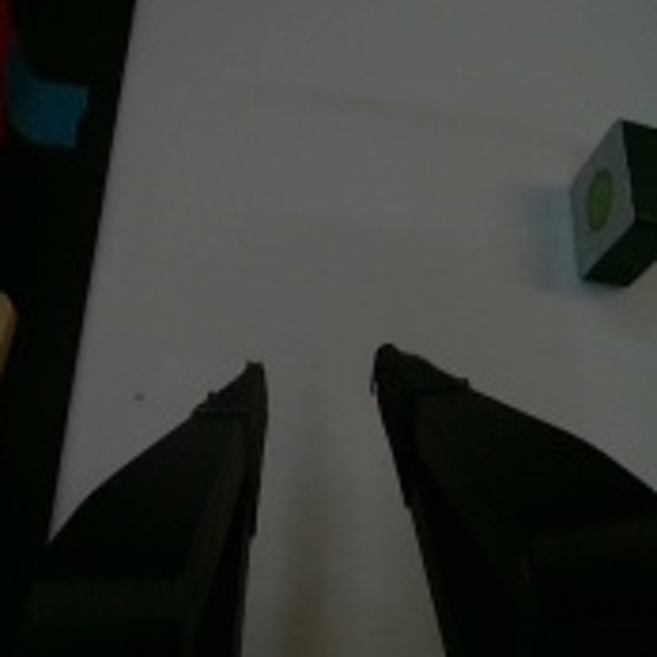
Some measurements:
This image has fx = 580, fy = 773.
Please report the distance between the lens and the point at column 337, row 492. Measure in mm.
203 mm.
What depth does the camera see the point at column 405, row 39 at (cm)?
27.2 cm.
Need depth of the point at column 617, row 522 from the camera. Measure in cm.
7.5 cm.
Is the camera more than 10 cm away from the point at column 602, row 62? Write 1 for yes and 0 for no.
1
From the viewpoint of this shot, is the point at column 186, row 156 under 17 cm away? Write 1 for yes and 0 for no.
0
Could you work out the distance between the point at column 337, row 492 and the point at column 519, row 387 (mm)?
77 mm.
